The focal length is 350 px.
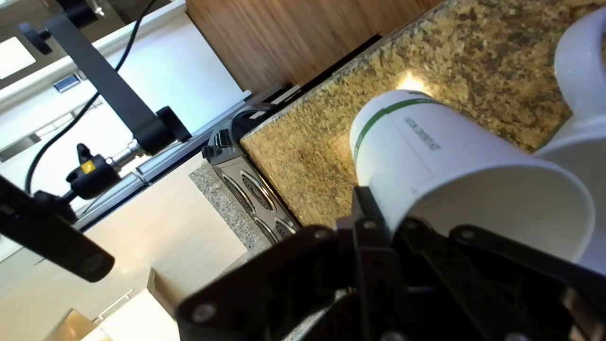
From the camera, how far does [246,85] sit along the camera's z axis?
12.915 feet

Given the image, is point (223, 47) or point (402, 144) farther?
point (223, 47)

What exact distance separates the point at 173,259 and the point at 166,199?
0.411m

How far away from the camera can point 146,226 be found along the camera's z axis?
2.246 meters

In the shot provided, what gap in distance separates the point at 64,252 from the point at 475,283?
30.5cm

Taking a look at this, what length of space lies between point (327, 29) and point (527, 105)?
2029 millimetres

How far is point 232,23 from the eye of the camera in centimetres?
317.2

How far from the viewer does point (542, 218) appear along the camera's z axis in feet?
0.520

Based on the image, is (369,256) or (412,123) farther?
(412,123)

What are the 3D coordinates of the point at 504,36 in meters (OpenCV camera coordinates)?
(0.137, -0.093, 0.241)

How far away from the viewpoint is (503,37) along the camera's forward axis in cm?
24.2

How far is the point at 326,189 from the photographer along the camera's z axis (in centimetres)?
72.5

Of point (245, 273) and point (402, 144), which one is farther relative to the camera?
point (402, 144)

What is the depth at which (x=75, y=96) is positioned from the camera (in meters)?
3.797

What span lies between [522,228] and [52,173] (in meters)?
4.294

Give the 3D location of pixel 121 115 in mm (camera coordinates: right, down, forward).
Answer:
(-167, -51, 316)

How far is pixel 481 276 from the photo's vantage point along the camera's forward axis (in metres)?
0.092
